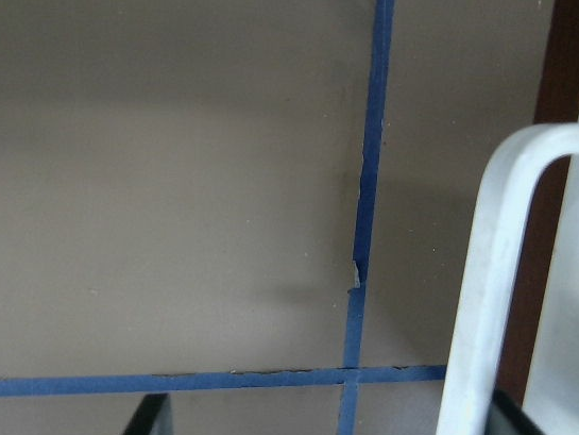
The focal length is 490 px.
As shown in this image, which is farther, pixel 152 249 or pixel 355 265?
pixel 355 265

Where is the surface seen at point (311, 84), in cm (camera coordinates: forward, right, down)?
(25.4, 1.1, -6.9)

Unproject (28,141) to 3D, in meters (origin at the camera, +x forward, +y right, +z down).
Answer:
(0.233, -0.125, -0.036)

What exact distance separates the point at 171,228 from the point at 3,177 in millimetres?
82

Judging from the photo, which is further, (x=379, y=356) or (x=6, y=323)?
(x=379, y=356)

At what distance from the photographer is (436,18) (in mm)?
260

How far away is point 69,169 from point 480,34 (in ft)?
0.74

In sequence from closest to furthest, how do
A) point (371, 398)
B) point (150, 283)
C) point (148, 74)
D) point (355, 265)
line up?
1. point (148, 74)
2. point (150, 283)
3. point (355, 265)
4. point (371, 398)

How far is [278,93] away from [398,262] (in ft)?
0.39

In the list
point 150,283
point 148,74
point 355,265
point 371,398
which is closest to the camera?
point 148,74

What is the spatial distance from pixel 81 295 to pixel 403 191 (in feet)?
0.59

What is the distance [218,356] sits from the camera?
0.899ft

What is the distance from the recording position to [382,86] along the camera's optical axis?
0.26 metres

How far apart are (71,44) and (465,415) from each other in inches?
8.79

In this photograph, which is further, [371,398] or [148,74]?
[371,398]

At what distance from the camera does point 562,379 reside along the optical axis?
0.572 ft

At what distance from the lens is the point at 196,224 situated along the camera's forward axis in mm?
256

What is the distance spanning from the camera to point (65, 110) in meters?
0.23

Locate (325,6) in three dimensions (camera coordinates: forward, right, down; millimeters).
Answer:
(247, 18, -106)

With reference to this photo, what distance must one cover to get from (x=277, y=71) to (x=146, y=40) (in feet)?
0.21

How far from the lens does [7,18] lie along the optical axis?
0.724ft

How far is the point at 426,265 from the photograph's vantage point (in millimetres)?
288

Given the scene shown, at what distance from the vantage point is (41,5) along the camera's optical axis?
22.2cm
